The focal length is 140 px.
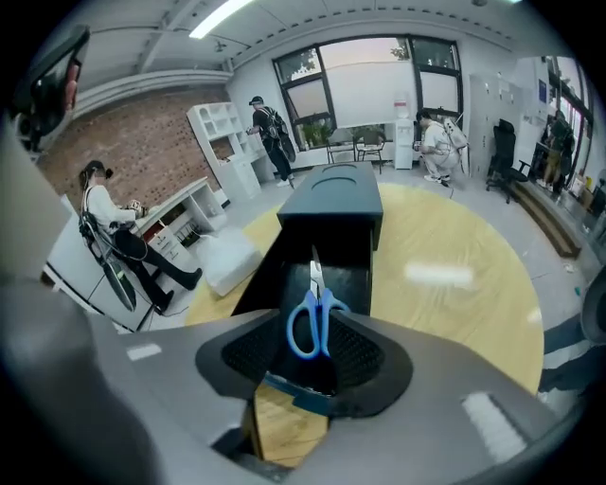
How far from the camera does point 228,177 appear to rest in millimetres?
2166

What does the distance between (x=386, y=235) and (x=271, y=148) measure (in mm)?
2415

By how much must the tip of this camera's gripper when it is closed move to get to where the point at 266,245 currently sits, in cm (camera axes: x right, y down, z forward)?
(-7.3, -3.9, 17.3)

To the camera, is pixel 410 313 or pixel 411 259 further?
pixel 411 259

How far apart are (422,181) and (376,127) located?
147.6 cm

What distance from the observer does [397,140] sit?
1.73 meters

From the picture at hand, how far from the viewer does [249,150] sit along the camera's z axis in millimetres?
2573

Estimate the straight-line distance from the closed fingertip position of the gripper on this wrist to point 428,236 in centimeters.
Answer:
24.5

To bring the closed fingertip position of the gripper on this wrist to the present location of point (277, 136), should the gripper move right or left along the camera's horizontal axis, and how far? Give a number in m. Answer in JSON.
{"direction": "left", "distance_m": 0.437}

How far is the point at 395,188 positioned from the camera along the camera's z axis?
12.80 inches

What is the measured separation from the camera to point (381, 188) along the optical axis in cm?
34.2

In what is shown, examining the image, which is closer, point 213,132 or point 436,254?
point 436,254

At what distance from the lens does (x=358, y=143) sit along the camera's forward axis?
2.29 meters

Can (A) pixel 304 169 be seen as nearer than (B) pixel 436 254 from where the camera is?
No

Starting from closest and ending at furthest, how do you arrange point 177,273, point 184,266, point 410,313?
point 410,313 → point 177,273 → point 184,266

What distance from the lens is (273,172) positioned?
2.89 m

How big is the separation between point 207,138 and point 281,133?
1.22 m

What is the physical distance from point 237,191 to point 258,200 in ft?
1.55

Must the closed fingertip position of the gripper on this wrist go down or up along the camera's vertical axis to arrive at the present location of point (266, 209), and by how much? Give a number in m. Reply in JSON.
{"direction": "up", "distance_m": 0.461}

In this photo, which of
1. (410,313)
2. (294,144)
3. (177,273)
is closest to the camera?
(410,313)

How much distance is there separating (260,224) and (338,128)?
3067 mm

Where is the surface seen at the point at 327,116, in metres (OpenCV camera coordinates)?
(0.419, -2.431, 2.270)

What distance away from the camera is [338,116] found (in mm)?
2219

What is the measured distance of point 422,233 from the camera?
0.21 m

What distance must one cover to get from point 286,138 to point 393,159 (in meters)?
1.96

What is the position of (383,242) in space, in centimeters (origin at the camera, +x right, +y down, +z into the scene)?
(12.8, 0.7, 21.8)

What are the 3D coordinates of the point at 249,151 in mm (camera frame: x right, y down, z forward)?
(-1186, -1845, 2585)
